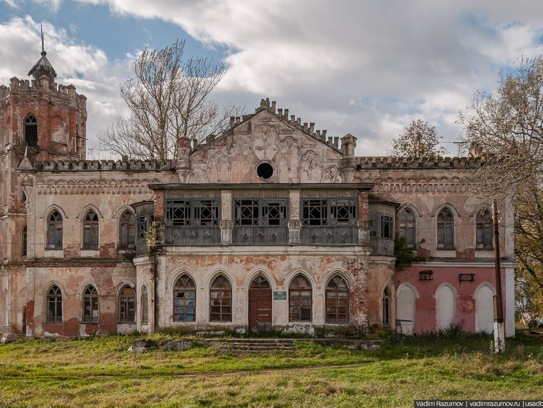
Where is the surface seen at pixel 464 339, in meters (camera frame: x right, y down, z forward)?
(9.04, 6.36, 27.40)

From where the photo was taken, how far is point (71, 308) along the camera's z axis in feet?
98.0

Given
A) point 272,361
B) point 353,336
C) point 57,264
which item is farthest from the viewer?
point 57,264

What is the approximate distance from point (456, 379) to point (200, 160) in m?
15.4

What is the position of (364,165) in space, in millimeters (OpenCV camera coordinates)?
(4788, -1982, 29933)

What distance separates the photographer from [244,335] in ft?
84.5

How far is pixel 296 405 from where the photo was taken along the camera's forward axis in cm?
1472

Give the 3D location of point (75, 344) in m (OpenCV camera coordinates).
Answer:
(-9.26, 6.65, 27.29)

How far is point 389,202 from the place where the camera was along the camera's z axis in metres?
28.5

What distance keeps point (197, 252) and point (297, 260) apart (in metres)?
4.59

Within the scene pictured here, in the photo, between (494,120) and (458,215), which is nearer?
(494,120)

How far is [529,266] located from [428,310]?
426 inches

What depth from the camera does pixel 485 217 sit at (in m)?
29.7

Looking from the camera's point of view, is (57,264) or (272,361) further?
(57,264)

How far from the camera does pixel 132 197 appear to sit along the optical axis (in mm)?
30453

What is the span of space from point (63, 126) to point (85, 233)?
7.79m

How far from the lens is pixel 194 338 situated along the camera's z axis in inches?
981

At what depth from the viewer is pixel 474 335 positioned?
2841 centimetres

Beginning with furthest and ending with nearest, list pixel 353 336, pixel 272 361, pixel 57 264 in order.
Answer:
pixel 57 264 > pixel 353 336 > pixel 272 361

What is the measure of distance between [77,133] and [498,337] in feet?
87.3

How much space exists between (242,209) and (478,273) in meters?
12.5

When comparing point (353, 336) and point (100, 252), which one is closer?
point (353, 336)

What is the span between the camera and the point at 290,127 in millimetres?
27630
